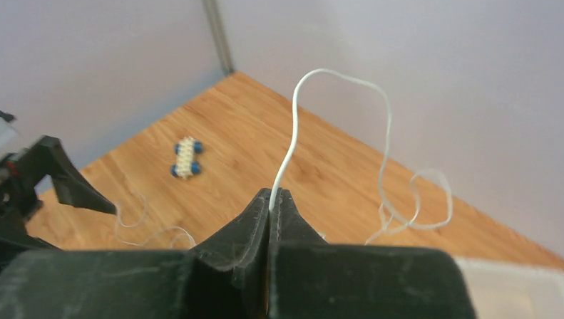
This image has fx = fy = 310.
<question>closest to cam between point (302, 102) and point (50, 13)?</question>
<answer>Point (50, 13).</answer>
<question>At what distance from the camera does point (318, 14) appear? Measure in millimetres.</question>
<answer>Approximately 579mm.</answer>
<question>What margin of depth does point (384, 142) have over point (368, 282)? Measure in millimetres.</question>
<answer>Approximately 628mm.</answer>
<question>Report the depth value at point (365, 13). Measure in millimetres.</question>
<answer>Approximately 504mm.</answer>
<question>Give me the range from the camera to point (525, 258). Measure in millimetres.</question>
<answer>Approximately 515mm.</answer>
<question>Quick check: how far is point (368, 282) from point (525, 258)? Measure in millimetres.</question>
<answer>Approximately 650mm.</answer>
